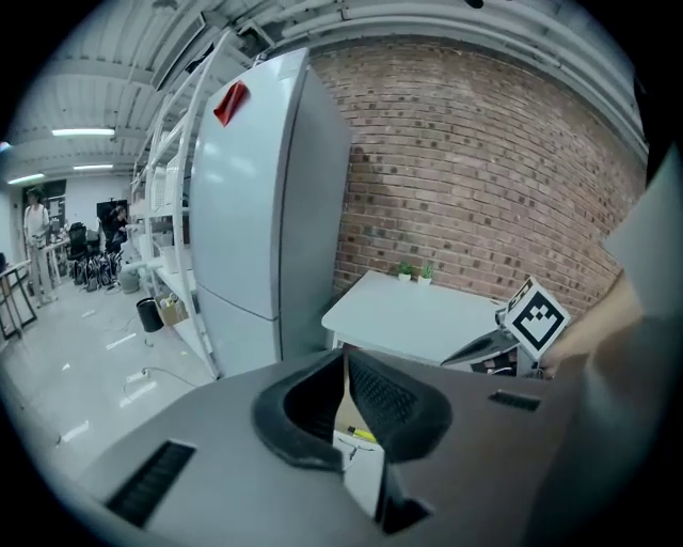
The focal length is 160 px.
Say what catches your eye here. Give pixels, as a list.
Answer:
- screwdriver (363, 434)
- drawer (346, 404)

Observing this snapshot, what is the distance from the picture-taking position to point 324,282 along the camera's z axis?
84.6 cm

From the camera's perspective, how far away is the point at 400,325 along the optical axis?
43.6 cm

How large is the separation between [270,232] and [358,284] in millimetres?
433

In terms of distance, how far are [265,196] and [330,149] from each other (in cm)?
39.0

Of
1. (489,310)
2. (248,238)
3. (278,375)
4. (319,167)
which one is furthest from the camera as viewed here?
(489,310)

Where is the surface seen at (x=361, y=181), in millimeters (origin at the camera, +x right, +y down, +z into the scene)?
(109, -519, 824)

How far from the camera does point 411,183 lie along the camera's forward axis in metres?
0.741

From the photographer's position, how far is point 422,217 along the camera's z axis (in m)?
0.769

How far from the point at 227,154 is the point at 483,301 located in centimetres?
123.3

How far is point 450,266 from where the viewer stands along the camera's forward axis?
77.5 cm

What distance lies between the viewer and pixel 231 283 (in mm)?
478

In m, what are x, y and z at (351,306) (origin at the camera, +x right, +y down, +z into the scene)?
(0.032, 0.105, 0.512)

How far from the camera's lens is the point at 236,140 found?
13.52 inches

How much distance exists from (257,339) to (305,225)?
0.435m

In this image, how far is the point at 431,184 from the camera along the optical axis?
2.318 ft

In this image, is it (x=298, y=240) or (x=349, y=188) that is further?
(x=349, y=188)

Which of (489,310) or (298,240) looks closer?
(298,240)
